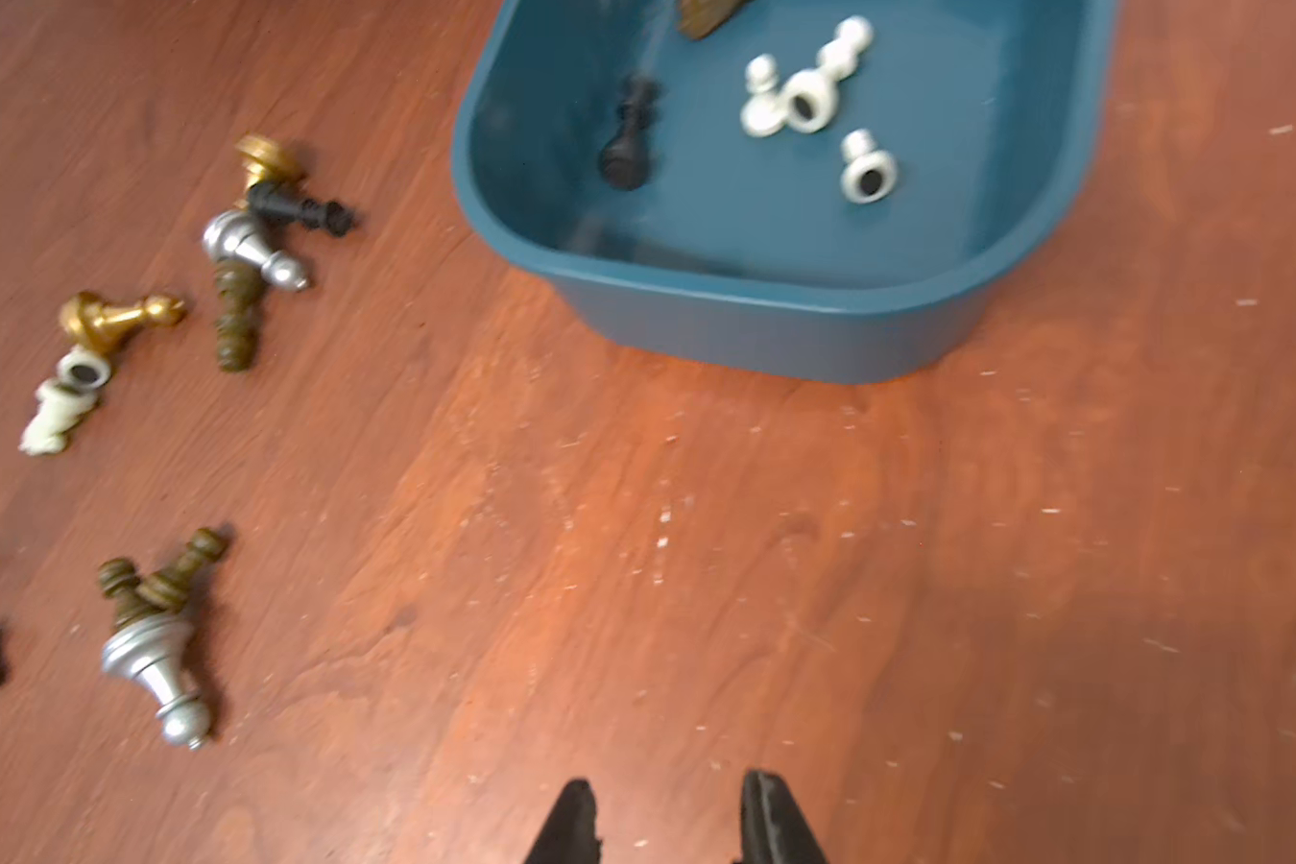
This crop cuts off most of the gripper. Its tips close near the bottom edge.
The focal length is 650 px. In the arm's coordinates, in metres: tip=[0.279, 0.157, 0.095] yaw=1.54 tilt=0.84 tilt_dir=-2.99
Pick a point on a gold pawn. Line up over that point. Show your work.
Gold pawn: pixel (115, 319)
Going straight down, the gripper lands at: (750, 772)
Gap right in the picture ≈ -0.260 m
Gap up in the picture ≈ 0.154 m
Picture right, in the arm's axes = (cos(yaw), sin(yaw)) = (cos(1.54), sin(1.54)) = (0.031, 1.000)
Picture up, in the arm's axes = (-sin(yaw), cos(yaw)) = (-1.000, 0.031)
Move = gap right * picture right + gap up * picture up = -0.260 * (0.031, 1.000) + 0.154 * (-1.000, 0.031) = (-0.162, -0.255) m
Target = tip + move = (0.279, 0.157) + (-0.162, -0.255) = (0.117, -0.098) m
Length of the move = sqrt((-0.162)^2 + (-0.255)^2) = 0.302 m
Lined up before the move (within 0.02 m)? 0.302 >= 0.02, so no
